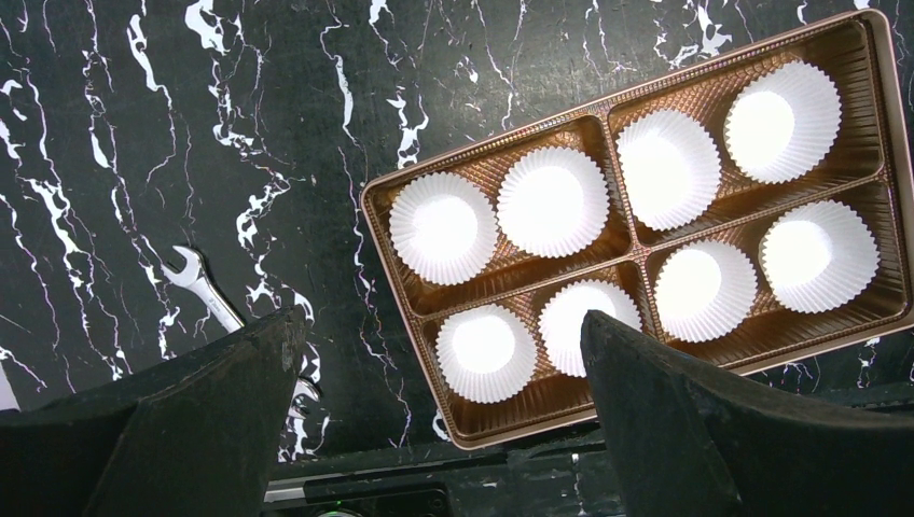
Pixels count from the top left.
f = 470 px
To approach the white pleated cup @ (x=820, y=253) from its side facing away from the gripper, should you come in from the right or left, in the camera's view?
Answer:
right
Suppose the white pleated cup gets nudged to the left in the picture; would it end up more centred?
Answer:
yes
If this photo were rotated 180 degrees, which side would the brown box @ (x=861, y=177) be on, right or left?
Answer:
left
